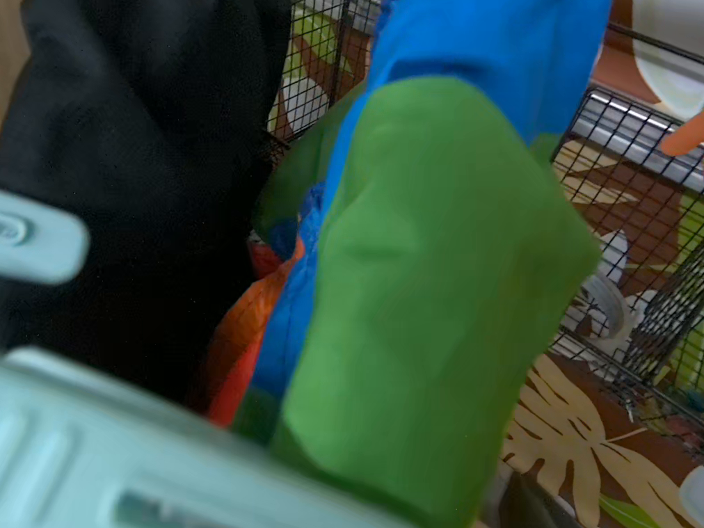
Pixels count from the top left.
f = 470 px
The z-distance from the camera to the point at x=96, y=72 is 4 in.
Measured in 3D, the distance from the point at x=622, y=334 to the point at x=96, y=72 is 14 in.
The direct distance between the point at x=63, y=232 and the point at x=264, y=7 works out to 4 in.
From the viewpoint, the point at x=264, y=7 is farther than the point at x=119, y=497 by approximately 4 in.
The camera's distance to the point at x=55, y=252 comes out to 3 in.
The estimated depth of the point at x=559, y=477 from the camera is 23 in.
